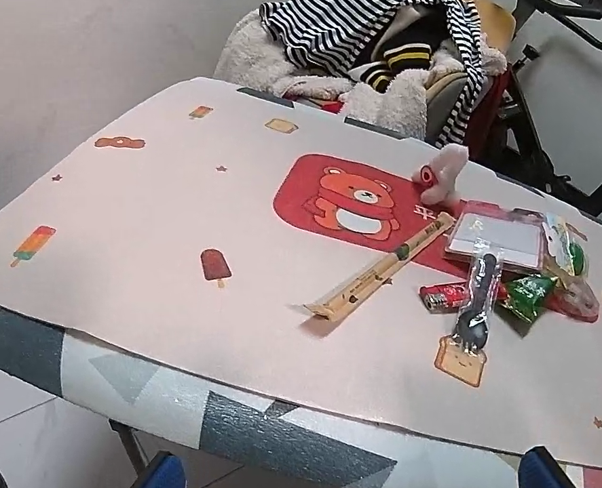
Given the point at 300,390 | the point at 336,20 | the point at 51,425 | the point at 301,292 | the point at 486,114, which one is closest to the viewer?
the point at 300,390

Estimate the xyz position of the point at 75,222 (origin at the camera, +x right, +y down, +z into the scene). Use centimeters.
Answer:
(-20.0, -2.8, 33.4)

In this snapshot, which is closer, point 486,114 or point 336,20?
point 336,20

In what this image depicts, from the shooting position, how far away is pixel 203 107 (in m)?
0.581

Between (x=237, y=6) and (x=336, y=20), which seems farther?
(x=237, y=6)

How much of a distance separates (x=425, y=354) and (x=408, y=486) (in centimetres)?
10.5

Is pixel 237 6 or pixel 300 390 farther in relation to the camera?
pixel 237 6

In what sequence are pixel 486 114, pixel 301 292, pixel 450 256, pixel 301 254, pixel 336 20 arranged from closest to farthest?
pixel 301 292 → pixel 301 254 → pixel 450 256 → pixel 336 20 → pixel 486 114

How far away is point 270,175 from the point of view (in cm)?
45.5

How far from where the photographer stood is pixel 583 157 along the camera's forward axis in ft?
3.931

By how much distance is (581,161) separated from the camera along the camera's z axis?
1206 millimetres

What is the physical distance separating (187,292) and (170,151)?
226mm

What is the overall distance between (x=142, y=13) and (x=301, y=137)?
69.3cm

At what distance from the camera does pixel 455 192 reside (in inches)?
18.28

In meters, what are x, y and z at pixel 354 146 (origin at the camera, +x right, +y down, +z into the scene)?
(0.072, -0.138, 0.575)

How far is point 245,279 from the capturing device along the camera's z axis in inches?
12.44

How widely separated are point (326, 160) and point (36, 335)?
382 mm

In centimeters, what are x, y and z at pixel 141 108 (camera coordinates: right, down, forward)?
(-22.4, -19.8, 54.0)

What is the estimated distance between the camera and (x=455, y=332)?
31.2 centimetres

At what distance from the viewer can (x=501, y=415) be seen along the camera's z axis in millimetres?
253

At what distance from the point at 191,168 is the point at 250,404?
0.926 feet

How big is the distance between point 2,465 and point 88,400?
606 millimetres

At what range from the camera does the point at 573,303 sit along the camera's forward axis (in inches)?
14.38
